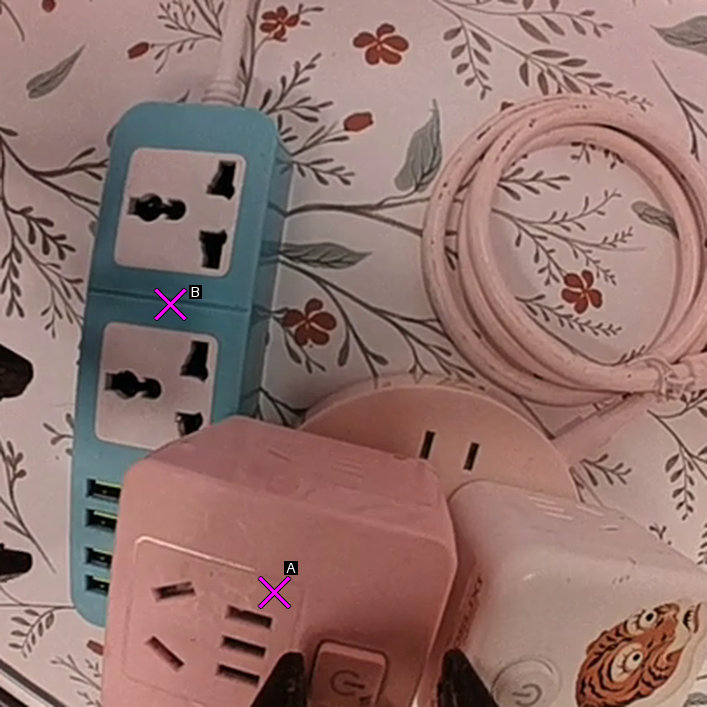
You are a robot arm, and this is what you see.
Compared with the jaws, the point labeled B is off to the left.
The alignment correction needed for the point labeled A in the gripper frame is 0.016 metres left and 0.013 metres up.
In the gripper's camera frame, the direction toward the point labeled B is up.
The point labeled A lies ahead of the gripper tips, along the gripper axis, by 0.008 metres.
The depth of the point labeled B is 0.154 metres.
